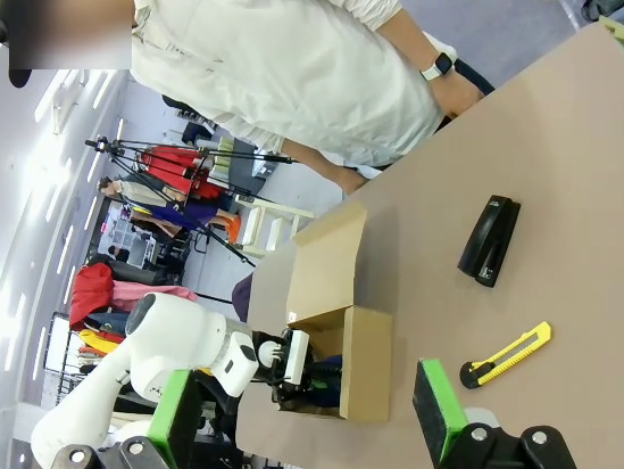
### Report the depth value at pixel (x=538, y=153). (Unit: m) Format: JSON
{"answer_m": 0.495}

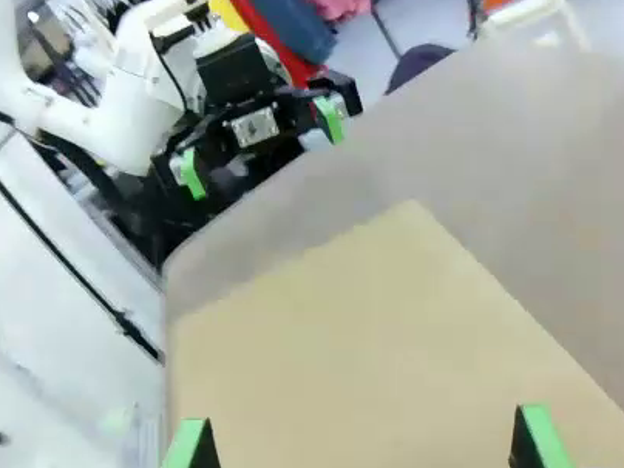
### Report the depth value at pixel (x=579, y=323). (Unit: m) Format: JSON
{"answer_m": 0.310}

